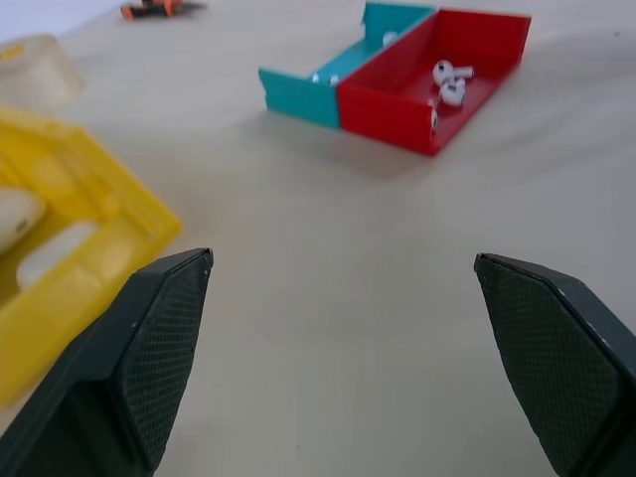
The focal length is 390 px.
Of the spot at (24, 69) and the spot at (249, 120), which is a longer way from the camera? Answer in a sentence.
The spot at (24, 69) is the more distant one.
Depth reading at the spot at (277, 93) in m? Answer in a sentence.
I'd estimate 0.332 m.
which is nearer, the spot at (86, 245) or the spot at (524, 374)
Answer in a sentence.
I'd say the spot at (524, 374).
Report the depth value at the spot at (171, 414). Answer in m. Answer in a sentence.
Its depth is about 0.074 m.
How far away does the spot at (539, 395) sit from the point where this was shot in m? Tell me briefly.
Somewhere near 0.073 m.
